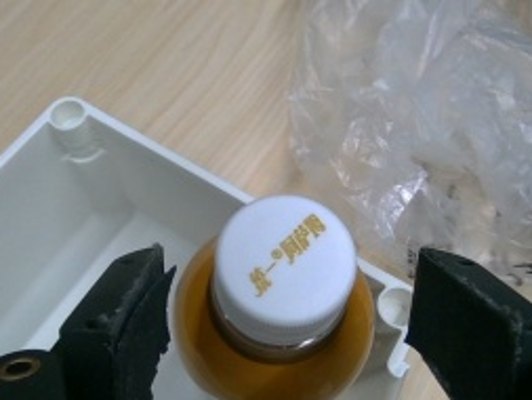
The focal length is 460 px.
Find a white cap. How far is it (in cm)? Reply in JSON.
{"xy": [284, 247], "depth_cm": 9.4}
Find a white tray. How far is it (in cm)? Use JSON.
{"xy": [87, 194], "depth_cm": 26.0}
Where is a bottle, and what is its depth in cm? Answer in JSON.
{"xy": [274, 308], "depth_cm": 9.0}
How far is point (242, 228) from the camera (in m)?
0.095
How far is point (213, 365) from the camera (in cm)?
11.9
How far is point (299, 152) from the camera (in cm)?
27.2
